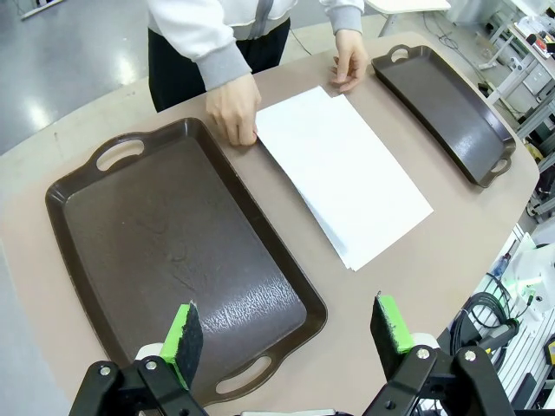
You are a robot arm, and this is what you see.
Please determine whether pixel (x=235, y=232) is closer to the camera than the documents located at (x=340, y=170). yes
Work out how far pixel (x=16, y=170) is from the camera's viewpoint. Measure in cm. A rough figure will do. 126 cm
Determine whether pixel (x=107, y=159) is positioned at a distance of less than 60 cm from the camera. yes
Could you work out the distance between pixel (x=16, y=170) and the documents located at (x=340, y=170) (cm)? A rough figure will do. 169 cm
